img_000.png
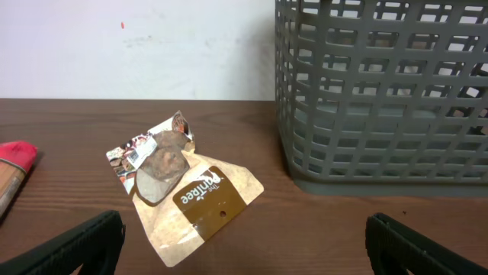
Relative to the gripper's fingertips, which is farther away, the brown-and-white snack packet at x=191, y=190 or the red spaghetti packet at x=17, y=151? red spaghetti packet
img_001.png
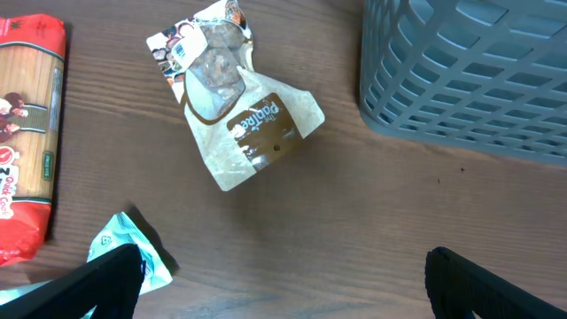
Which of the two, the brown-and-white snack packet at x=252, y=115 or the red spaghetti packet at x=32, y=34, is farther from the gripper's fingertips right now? red spaghetti packet
